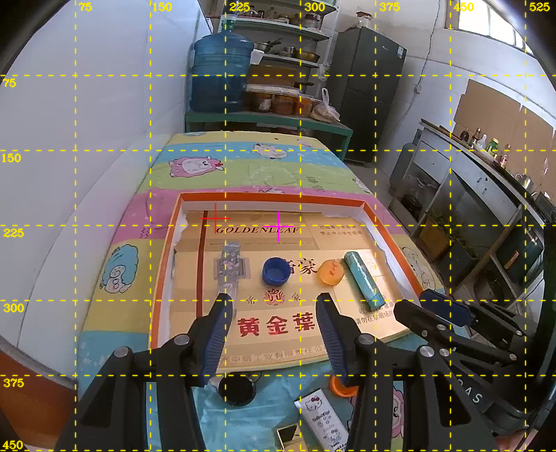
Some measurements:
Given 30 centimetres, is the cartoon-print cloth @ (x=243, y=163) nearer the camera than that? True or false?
False.
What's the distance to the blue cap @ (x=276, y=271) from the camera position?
23.5 centimetres.
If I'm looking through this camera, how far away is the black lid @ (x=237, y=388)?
14.0 centimetres.
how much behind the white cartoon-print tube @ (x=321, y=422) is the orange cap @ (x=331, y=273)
11.0 centimetres.
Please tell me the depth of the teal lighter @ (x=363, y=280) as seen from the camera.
24.0 centimetres.
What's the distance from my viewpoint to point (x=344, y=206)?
34.0 centimetres.
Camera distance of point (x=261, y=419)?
13.1 centimetres.
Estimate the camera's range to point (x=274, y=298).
21.8 centimetres.
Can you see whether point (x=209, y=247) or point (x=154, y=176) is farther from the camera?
Point (x=154, y=176).
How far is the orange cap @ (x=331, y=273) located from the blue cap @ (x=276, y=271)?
6.2 centimetres.
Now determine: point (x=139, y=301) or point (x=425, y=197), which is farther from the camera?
Point (x=425, y=197).
